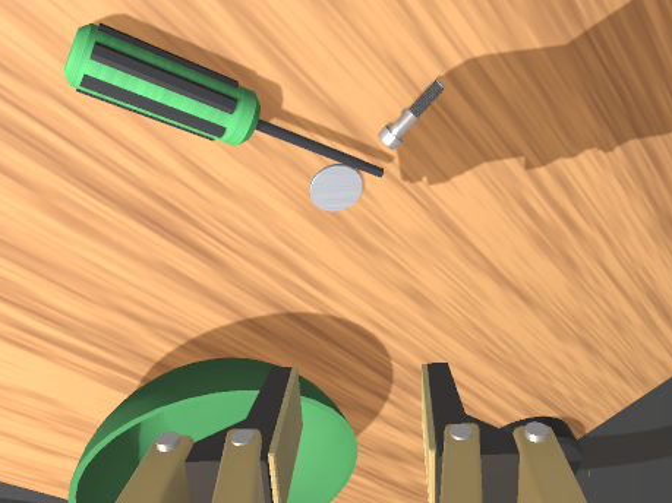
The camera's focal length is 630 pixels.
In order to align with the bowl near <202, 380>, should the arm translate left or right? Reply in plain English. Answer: Relative to the end effector, the bowl near <202, 380> falls on the left.
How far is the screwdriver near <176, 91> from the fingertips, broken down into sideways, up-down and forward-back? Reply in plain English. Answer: The hand-frame displacement from the fingertips to the screwdriver near <176, 91> is 0.062 metres to the left, 0.068 metres up and 0.070 metres forward.
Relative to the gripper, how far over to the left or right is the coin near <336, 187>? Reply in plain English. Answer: The horizontal offset in the image from the tool tip to the coin near <336, 187> is 0.015 metres to the left.
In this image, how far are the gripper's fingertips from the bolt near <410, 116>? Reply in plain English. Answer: Distance from the claw tips to the bolt near <410, 116> is estimated at 0.127 metres.
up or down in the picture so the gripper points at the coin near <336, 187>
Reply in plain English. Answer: In the camera picture, the jaws need to travel toward the coin near <336, 187> by going up.
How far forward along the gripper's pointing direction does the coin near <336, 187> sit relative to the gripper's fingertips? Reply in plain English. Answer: The forward offset of the coin near <336, 187> from the gripper's fingertips along the tool axis is 0.122 metres.
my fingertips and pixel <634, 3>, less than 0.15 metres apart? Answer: No
